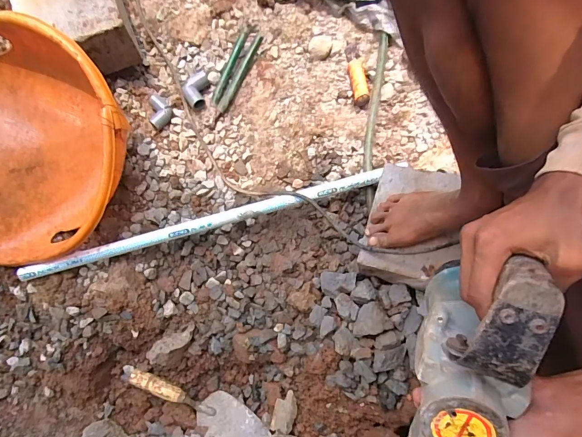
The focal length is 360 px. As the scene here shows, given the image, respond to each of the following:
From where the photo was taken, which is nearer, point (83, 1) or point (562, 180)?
point (562, 180)

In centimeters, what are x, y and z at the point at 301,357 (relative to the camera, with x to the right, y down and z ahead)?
(1.9, 27.0, 66.7)

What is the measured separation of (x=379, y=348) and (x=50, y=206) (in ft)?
2.308

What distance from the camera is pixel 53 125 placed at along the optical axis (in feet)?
2.285

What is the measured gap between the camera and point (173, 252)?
2.455 feet

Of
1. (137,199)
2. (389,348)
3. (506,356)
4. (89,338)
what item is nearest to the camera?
(506,356)

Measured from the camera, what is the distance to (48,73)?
0.690 m

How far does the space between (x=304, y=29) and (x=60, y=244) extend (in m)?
0.713

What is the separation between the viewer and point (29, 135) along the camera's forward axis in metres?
0.690

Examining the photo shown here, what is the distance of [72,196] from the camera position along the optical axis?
720 mm

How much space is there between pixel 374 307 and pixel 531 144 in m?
0.364

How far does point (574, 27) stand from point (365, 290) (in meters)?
0.461

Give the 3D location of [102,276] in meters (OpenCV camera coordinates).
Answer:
(-0.385, 0.121, 0.712)

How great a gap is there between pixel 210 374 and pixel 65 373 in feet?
0.935

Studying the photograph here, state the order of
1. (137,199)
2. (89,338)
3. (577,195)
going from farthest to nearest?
(137,199)
(89,338)
(577,195)

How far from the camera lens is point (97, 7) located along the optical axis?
29.30 inches

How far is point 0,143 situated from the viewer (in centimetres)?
67.9

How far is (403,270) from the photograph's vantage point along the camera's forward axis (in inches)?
23.79

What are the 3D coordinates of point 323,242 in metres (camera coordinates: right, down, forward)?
(0.070, 0.056, 0.769)

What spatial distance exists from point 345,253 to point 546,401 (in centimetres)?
47.5

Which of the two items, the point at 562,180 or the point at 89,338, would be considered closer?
the point at 562,180

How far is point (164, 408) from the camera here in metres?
0.702
